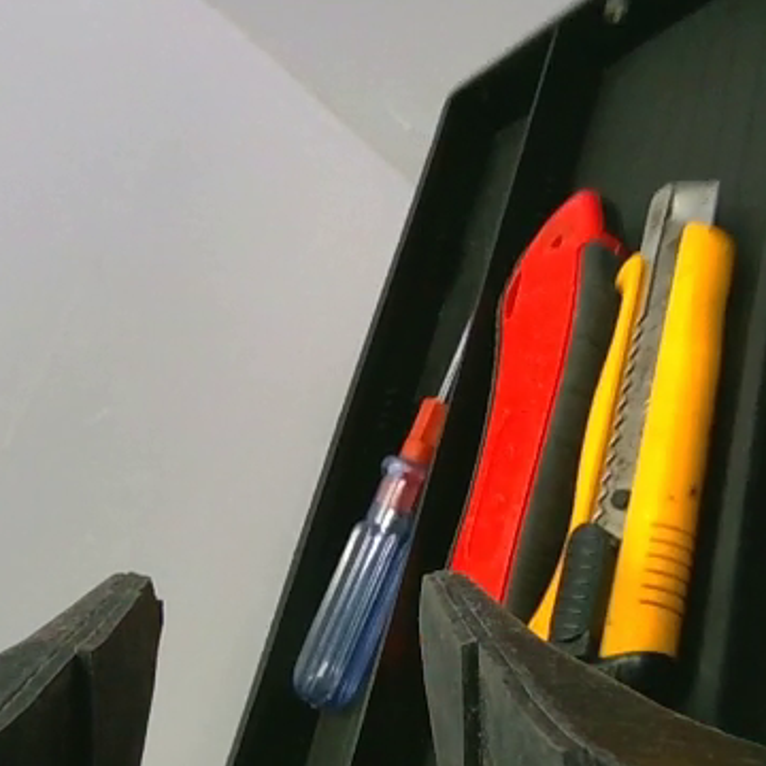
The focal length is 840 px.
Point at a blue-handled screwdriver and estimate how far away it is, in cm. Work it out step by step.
Position in the image: (360, 588)
Opposite edges: (316, 707), (467, 330)
Span in pixels = sqrt((467 - 316)^2 + (707 - 330)^2) = 406 px
Real span: about 12.7 cm
Distance = focal length * real span / span in pixels = 840 * 12.7 / 406 = 26.3 cm
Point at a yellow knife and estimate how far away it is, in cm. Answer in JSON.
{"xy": [658, 441], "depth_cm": 18.3}
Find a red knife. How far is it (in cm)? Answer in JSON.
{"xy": [541, 418], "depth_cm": 21.4}
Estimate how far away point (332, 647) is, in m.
0.259
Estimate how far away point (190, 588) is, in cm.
55.6
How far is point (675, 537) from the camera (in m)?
0.173
